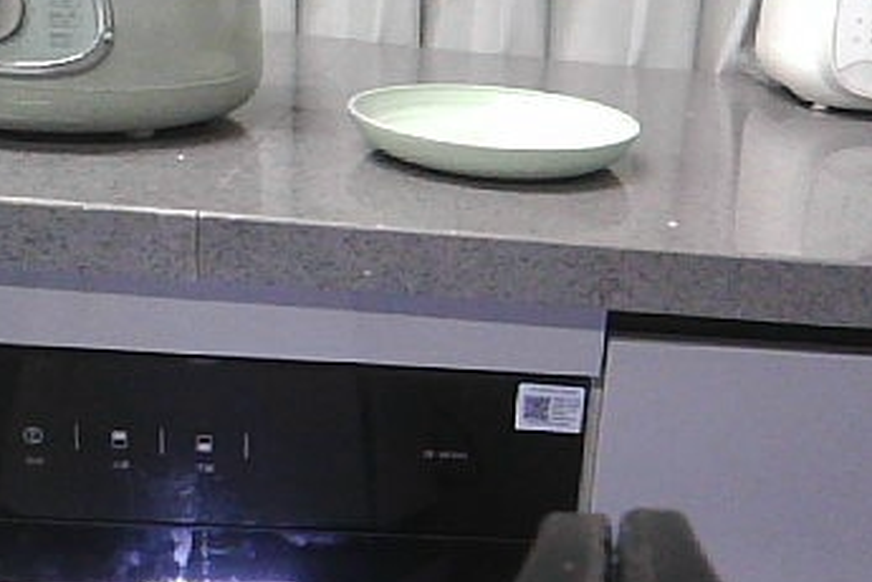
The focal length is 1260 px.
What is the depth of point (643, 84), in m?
1.22
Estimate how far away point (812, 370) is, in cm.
76.3
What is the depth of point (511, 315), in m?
0.74
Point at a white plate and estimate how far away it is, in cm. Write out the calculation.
Position in the image: (587, 142)
Edge pixels: (356, 121), (630, 143)
Apparent size = √((630 - 356)² + (143 - 121)²) = 275 px
Actual size ≈ 18.3 cm
Distance = focal length · actual size / apparent size = 1260 · 18.3 / 275 = 83.8 cm
